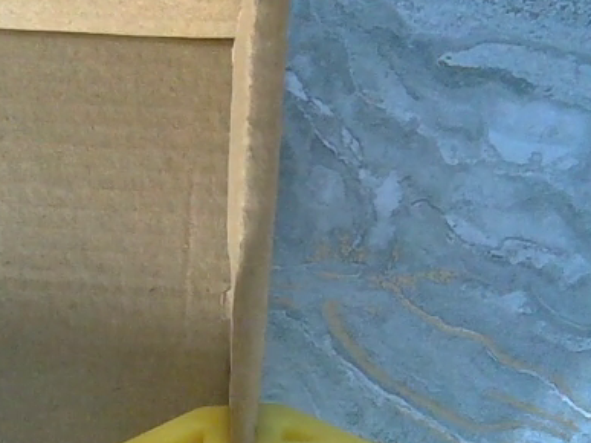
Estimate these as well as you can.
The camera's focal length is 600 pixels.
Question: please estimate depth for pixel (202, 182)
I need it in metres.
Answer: Estimated at 0.117 metres.

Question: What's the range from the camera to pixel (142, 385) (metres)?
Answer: Maybe 0.115 metres.

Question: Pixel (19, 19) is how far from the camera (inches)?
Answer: Its depth is about 4.2 inches.

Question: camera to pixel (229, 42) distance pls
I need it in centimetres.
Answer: 11.8 centimetres.

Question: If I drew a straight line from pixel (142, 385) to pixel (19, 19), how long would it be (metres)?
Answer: Roughly 0.074 metres.

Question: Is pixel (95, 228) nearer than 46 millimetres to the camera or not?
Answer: No.

